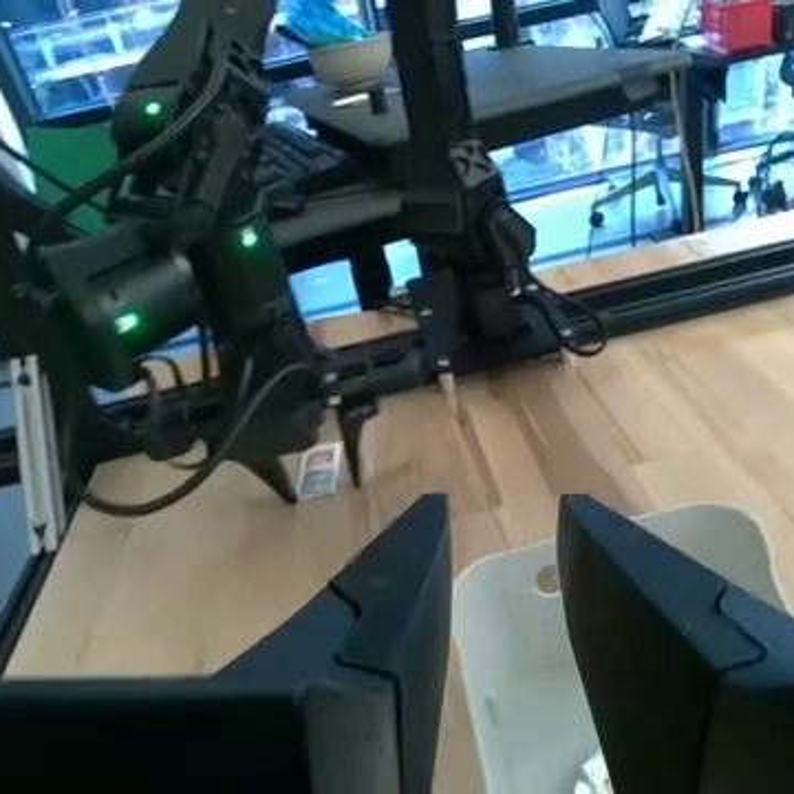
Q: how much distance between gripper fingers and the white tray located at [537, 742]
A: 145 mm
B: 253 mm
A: B
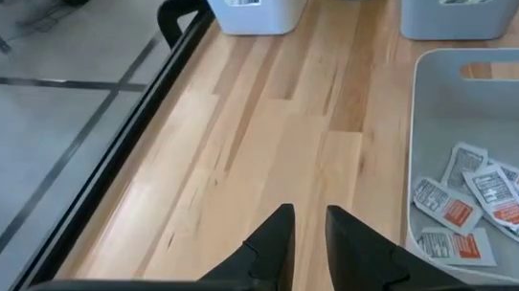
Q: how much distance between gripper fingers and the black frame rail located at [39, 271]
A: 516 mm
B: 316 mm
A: B
